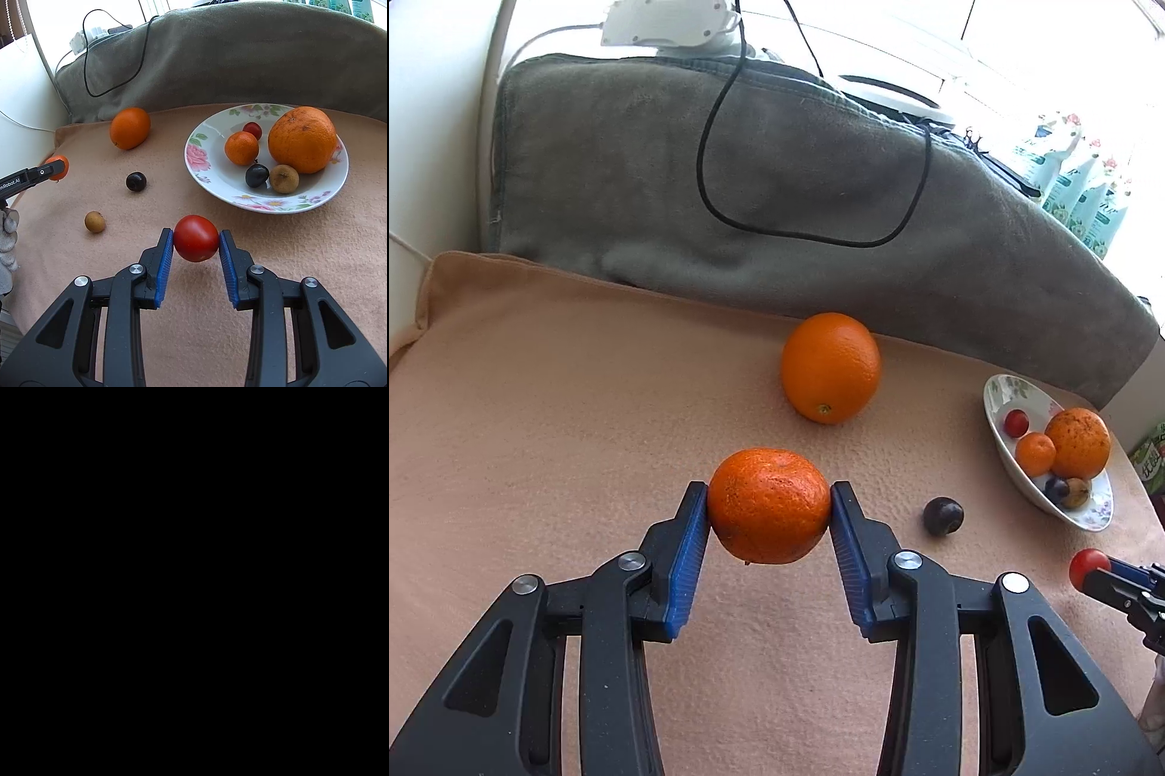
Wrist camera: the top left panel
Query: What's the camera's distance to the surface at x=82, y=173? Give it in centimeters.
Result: It's roughly 28.2 centimeters from the lens.
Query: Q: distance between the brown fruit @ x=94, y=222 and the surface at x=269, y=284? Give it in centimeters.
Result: Around 18.0 centimeters.
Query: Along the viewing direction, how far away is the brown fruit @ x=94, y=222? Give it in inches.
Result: 7.0 inches, roughly.
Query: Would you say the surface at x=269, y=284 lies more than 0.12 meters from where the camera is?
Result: Nope
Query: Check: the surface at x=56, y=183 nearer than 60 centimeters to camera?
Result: Yep
